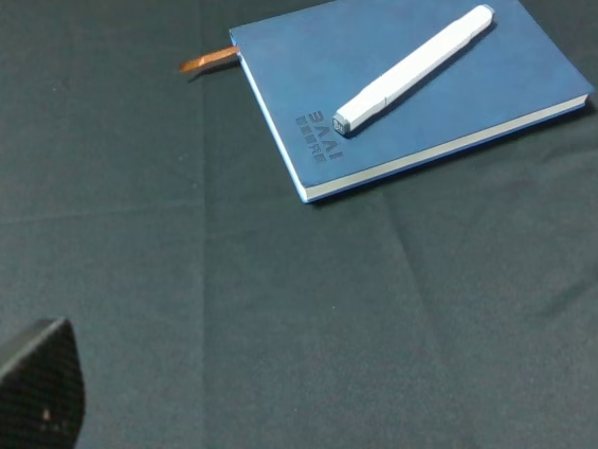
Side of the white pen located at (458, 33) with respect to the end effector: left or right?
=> right
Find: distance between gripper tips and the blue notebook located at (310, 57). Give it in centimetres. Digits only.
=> 34.6
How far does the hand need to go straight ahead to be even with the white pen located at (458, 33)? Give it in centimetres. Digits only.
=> 34.7
